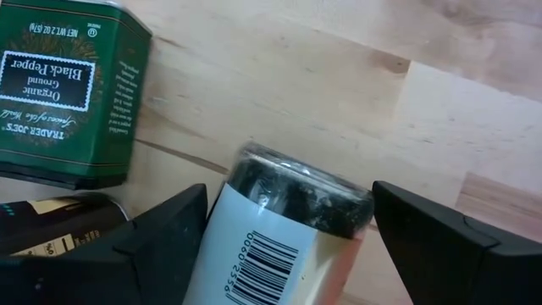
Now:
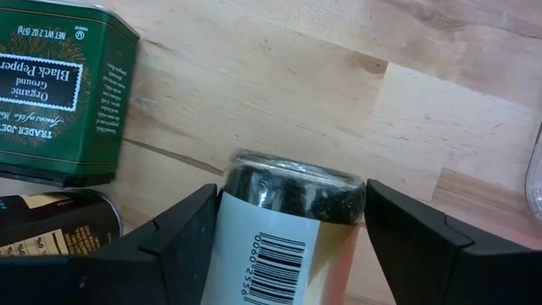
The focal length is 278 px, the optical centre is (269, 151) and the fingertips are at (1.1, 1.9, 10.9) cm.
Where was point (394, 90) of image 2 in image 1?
[416, 90]
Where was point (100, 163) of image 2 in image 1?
[112, 165]
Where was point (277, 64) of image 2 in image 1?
[293, 63]
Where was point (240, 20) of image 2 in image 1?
[256, 17]
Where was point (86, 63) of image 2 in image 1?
[99, 62]
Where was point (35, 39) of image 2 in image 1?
[47, 36]
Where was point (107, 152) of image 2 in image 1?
[119, 153]
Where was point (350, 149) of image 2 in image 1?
[367, 151]
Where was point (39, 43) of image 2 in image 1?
[51, 41]
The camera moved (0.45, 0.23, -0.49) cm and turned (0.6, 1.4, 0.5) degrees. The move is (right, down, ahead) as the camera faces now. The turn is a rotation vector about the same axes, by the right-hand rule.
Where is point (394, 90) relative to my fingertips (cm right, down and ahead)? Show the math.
Same point in image 1: (416, 90)
Lens distortion: small
Without the rotation = (416, 90) rotated by (-0.6, -1.4, -0.5) degrees = (407, 93)
Parallax in x = 407 - 394 = 13 px
Pixels from centre = 407 - 269 = 138 px
Depth = (focal length * move right - pixels from centre * move ahead) / parallax = (278 * 0.45 - 138 * (-0.49)) / 13 = (125.1 - (-67.62)) / 13 = 192.72 / 13 = 14.8 cm
Right of the camera = (x - centre x) * depth / focal length = (394 - 269) * 14.8 / 278 = 6.7 cm
Down from the camera = (y - centre y) * depth / focal length = (90 - 151) * 14.8 / 278 = -3.2 cm
Offset = (right, down, depth) - fingertips = (6.7, -3.2, 14.8) - (1.1, 1.9, 10.9) = (5.6, -5.1, 3.9) cm
Between the fingers? no
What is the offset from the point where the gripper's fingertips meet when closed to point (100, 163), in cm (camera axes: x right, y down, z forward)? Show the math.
Same point in image 1: (112, 165)
Lens distortion: small
Without the rotation = (112, 165) rotated by (-0.6, -1.4, -0.5) degrees = (103, 170)
Parallax in y = 170 - 163 = 7 px, too small to triangulate
Depth by eye: about 12.8 cm
Right of the camera = (x - centre x) * depth / focal length = (100 - 269) * 12.8 / 278 = -7.8 cm
Down from the camera = (y - centre y) * depth / focal length = (163 - 151) * 12.8 / 278 = 0.6 cm
Offset = (right, down, depth) - fingertips = (-7.8, 0.6, 12.8) - (1.1, 1.9, 10.9) = (-8.9, -1.3, 1.9) cm
Between the fingers? no
